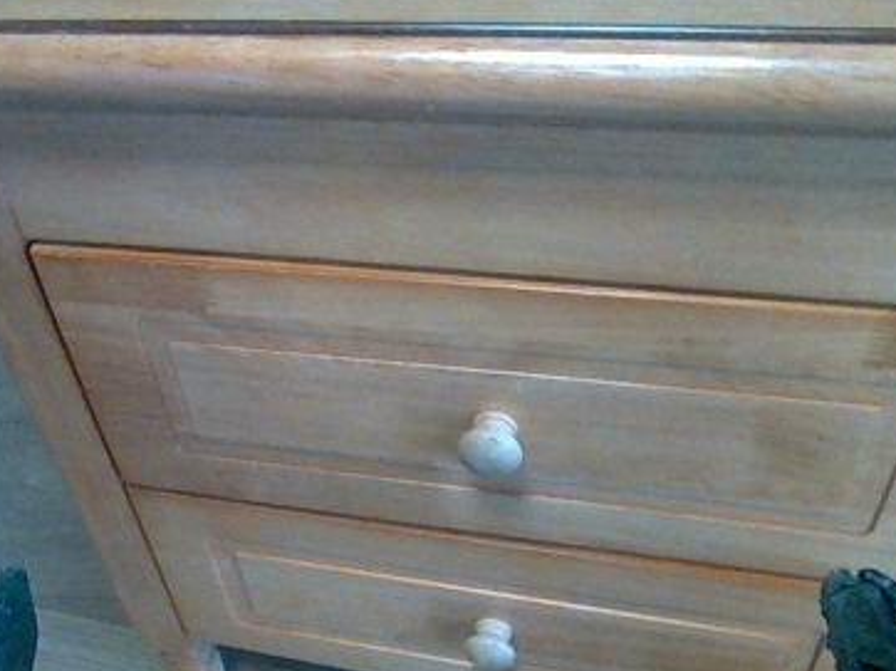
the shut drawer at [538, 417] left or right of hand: Right
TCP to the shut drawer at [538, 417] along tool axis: 250 millimeters
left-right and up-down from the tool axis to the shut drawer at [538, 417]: 68 millimeters right; 138 millimeters down
